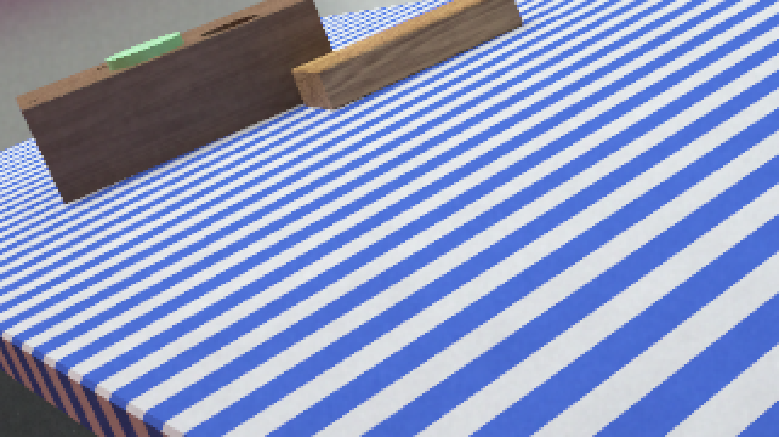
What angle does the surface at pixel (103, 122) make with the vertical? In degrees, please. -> 0
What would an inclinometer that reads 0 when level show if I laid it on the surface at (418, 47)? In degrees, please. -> 89
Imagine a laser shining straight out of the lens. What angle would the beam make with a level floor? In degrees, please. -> 16
